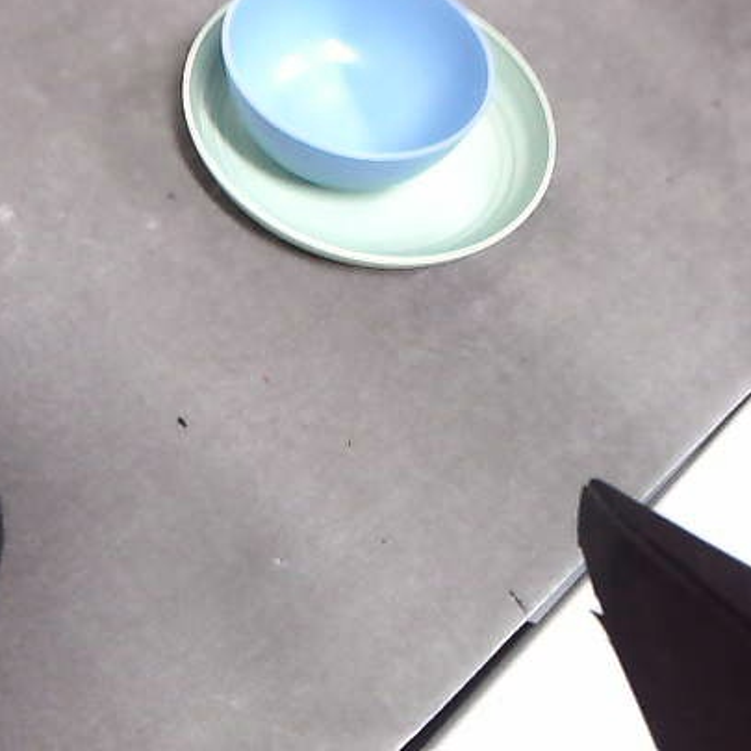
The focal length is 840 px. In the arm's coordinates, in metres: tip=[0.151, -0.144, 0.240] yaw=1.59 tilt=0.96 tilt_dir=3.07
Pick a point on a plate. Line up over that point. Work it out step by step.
Plate: at (475, 186)
Spot straight below the gripper: (222, 730)
Offset right in the image ≈ 0.128 m
Offset up in the image ≈ 0.269 m
Image right, in the arm's axes = (cos(yaw), sin(yaw)) = (cos(1.59), sin(1.59)) = (-0.019, 1.000)
Image up, in the arm's axes = (-sin(yaw), cos(yaw)) = (-1.000, -0.019)
Move = offset right × image right + offset up × image up = 0.128 × (-0.019, 1.000) + 0.269 × (-1.000, -0.019) = (-0.271, 0.123) m
New position = tip + move = (0.151, -0.144) + (-0.271, 0.123) = (-0.120, -0.021) m
Distance to move = √((-0.271)² + 0.123²) = 0.298 m
Lined up to begin with (within 0.02 m)? 0.298 ≥ 0.02, so no
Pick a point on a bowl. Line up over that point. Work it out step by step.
Bowl: at (355, 67)
Spot straight below the gripper: (222, 730)
Offset right in the image ≈ 0.060 m
Offset up in the image ≈ 0.330 m
Image right, in the arm's axes = (cos(yaw), sin(yaw)) = (cos(1.59), sin(1.59)) = (-0.019, 1.000)
Image up, in the arm's axes = (-sin(yaw), cos(yaw)) = (-1.000, -0.019)
Move = offset right × image right + offset up × image up = 0.060 × (-0.019, 1.000) + 0.330 × (-1.000, -0.019) = (-0.331, 0.054) m
New position = tip + move = (0.151, -0.144) + (-0.331, 0.054) = (-0.180, -0.090) m
Distance to move = √((-0.331)² + 0.054²) = 0.335 m
Lined up to begin with (within 0.02 m)? 0.335 ≥ 0.02, so no
